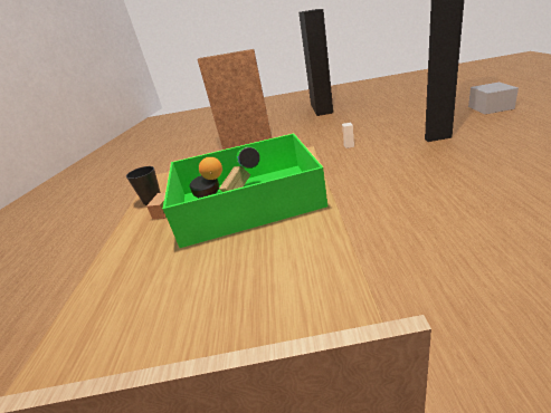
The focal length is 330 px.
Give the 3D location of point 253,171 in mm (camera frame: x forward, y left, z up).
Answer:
(1117, 75, 122)

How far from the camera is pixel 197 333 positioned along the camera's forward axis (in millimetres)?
620

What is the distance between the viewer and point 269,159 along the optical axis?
1107mm

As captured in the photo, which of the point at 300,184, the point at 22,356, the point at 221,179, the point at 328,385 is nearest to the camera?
the point at 328,385

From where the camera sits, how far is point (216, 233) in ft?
2.820

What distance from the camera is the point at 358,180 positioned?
2490 mm

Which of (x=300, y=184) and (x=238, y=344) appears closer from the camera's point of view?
(x=238, y=344)

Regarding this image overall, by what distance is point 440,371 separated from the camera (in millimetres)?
1186

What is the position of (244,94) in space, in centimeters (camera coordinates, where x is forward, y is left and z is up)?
(280.1, 26.5, 96.3)

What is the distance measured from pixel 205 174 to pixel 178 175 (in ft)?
0.459

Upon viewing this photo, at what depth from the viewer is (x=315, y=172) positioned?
2.729ft

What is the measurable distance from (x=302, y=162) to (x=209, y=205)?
1.199ft

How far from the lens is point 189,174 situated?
107.8 cm

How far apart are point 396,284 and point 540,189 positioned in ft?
4.152

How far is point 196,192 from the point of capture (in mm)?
993

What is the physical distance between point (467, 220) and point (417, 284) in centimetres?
61.7
